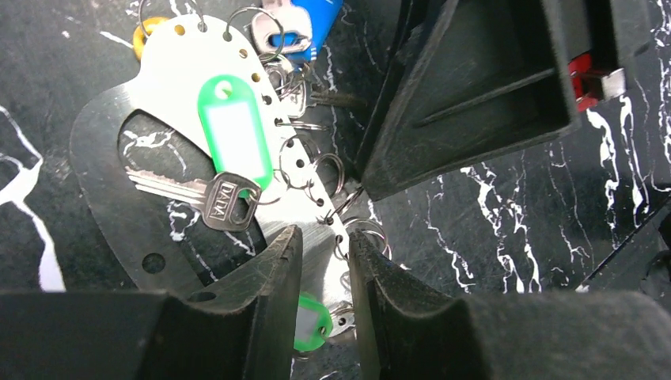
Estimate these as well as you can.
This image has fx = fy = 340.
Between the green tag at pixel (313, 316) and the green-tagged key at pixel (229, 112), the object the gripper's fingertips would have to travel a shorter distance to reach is the green tag.
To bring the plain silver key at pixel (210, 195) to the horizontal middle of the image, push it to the right.
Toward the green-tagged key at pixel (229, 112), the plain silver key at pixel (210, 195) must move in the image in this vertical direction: up.
